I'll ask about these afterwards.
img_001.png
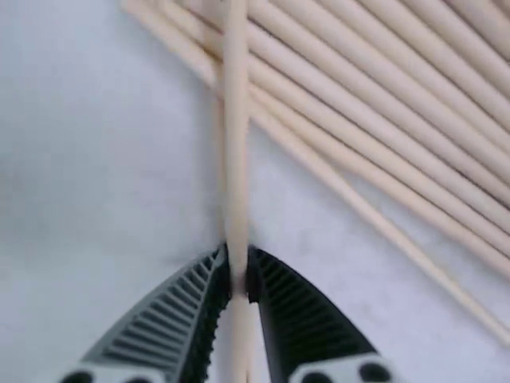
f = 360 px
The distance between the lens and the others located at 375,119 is 12.0 cm.
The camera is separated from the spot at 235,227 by 12.9 cm.
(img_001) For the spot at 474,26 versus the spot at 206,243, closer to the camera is the spot at 474,26.
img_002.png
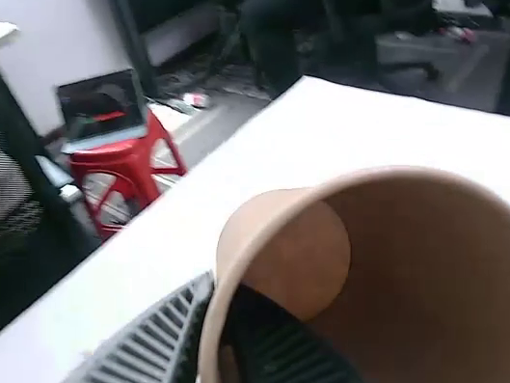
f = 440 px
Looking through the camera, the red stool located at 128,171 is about 103.7 cm away.
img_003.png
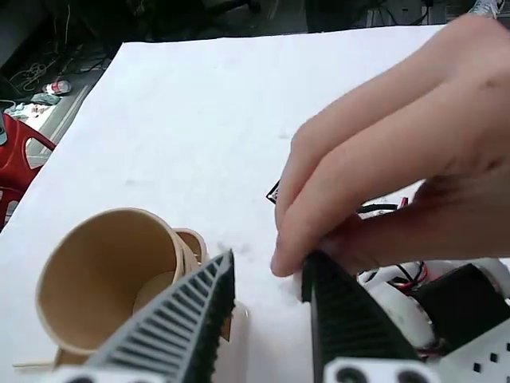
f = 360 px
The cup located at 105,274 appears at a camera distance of 20.9 cm.
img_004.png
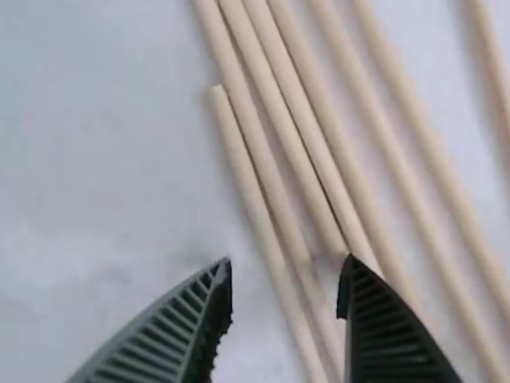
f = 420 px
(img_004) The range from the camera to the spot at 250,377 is 15.7 cm.
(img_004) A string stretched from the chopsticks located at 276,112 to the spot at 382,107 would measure 3.5 cm.
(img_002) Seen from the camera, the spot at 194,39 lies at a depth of 229.4 cm.
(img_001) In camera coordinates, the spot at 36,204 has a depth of 13.1 cm.
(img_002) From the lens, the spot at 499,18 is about 203.4 cm away.
